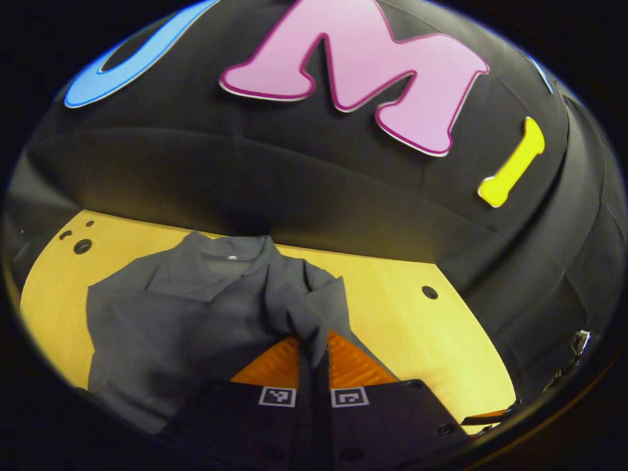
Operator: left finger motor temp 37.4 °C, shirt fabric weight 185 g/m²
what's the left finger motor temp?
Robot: The left finger motor is at 37.4 °C.
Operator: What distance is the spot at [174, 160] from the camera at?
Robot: About 0.252 meters.
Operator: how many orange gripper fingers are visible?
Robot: There are two orange fingers.
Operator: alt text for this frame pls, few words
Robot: Gripper over a dark grey collared shirt
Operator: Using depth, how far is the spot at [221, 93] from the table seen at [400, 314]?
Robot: About 0.499 meters.
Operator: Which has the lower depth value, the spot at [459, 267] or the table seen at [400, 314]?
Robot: The table seen at [400, 314].
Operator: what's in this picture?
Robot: A wrist-camera view of a gripper with orange fingers at a dark grey collared shirt on a light wooden table, with big colourful letters on a black backdrop behind.
